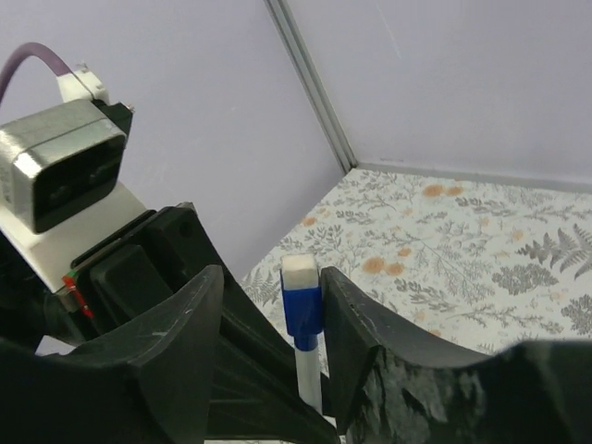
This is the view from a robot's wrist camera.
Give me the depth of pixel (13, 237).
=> 15.3 centimeters
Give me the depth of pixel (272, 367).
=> 17.4 centimeters
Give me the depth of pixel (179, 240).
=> 17.9 centimeters
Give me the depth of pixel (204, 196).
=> 79.1 centimeters
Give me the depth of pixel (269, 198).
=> 89.3 centimeters
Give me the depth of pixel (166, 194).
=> 74.0 centimeters
